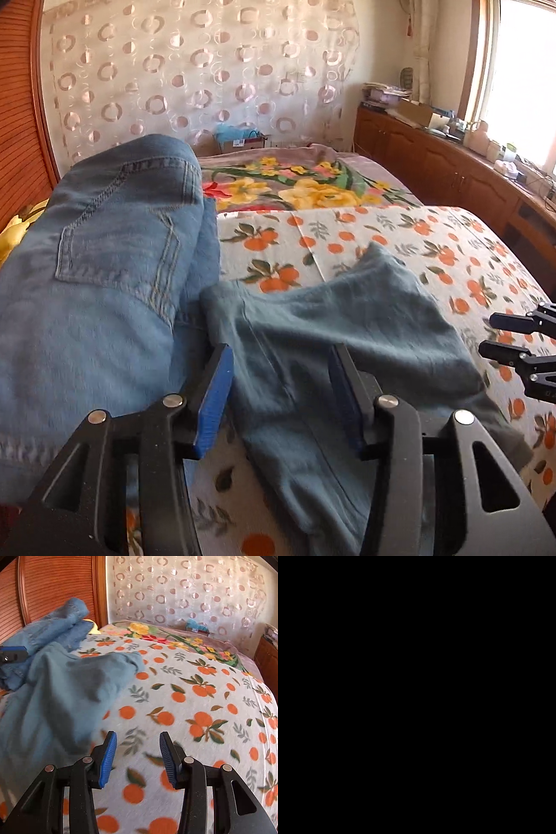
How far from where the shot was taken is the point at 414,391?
0.14 m

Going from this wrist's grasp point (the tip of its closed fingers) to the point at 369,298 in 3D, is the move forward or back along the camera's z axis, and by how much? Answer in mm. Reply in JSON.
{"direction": "forward", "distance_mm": 59}

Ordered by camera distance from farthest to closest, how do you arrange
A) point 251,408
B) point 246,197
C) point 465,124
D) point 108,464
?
point 465,124 > point 246,197 > point 251,408 > point 108,464

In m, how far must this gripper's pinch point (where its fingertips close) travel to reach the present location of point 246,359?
0.03

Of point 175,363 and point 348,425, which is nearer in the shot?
point 348,425

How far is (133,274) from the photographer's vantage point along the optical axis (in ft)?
0.36

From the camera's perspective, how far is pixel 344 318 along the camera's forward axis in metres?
0.18

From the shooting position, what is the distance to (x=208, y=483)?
0.11 m

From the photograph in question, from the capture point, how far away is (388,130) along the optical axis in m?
1.44

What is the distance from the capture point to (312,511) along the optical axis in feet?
0.33

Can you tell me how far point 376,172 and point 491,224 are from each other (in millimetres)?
630

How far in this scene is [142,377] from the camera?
9.2 centimetres

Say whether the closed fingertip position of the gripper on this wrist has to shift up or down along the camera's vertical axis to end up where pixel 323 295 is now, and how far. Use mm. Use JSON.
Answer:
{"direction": "up", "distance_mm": 27}

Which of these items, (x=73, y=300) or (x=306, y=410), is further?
(x=306, y=410)

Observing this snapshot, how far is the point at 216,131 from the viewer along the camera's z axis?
1.51 m

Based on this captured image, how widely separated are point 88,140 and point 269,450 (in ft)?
6.14

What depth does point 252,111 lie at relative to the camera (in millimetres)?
1490

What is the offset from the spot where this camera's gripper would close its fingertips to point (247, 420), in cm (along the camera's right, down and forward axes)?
(-1.8, 4.0, 0.3)

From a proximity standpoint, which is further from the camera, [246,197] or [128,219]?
[246,197]

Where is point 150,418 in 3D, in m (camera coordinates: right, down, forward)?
(-0.038, 0.041, 0.064)

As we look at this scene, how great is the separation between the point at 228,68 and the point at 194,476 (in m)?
1.83

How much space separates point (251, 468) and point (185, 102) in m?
1.78

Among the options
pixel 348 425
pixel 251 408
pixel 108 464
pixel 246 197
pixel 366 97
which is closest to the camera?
pixel 108 464

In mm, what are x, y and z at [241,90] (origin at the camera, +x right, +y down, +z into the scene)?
(-236, -1203, 1375)

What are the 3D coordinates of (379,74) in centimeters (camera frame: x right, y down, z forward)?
(74.7, -153.1, 142.9)

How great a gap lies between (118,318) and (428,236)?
0.34m

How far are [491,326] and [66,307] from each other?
0.33m
